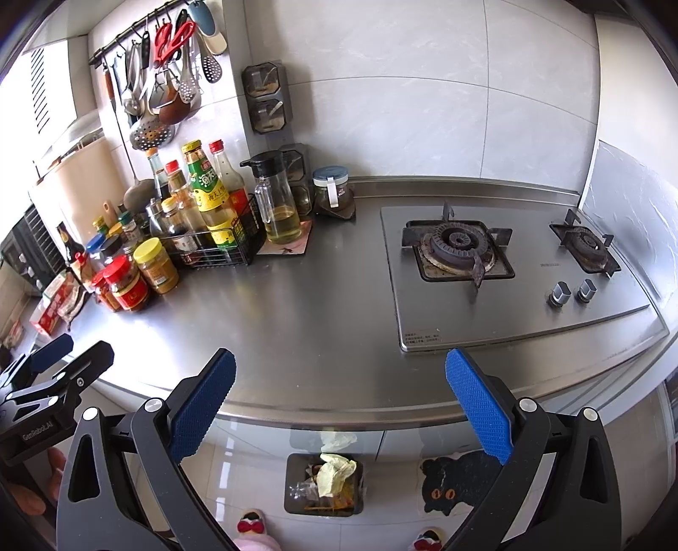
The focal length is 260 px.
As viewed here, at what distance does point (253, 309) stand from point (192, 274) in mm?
210

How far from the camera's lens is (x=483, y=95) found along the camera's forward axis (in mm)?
469

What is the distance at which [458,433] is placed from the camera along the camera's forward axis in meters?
0.475

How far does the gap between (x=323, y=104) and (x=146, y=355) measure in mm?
667

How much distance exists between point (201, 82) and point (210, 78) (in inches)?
1.09

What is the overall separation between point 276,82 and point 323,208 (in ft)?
1.048

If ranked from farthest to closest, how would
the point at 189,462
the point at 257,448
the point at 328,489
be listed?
the point at 189,462 → the point at 257,448 → the point at 328,489

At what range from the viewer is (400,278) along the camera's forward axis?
43.6 centimetres

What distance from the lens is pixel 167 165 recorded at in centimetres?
42.0

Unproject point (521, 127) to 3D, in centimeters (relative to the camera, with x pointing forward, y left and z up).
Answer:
(50.6, -51.5, 42.5)

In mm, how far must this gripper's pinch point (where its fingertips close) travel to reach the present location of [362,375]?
219

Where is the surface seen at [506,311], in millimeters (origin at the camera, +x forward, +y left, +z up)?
(356, -272, -53)

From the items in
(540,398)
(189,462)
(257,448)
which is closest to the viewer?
(540,398)

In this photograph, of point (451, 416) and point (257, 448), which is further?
point (257, 448)

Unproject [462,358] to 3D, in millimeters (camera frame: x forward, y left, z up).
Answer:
(97, -53, -34)

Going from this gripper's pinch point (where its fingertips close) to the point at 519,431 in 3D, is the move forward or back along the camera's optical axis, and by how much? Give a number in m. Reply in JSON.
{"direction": "back", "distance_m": 0.074}

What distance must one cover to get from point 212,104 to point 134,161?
0.279m

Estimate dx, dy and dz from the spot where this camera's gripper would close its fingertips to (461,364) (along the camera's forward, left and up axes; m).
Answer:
(-0.032, -0.051, 0.000)

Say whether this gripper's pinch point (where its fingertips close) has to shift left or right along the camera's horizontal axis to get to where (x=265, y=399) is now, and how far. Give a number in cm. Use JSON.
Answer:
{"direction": "left", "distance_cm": 9.8}

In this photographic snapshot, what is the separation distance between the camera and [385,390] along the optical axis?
307mm

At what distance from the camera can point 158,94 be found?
34.2 centimetres

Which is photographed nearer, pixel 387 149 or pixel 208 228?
pixel 208 228

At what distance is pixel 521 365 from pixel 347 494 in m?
0.618

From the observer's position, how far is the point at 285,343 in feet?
1.225

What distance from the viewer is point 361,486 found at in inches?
23.60

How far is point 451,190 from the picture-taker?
2.145 feet

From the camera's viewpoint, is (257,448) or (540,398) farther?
(257,448)
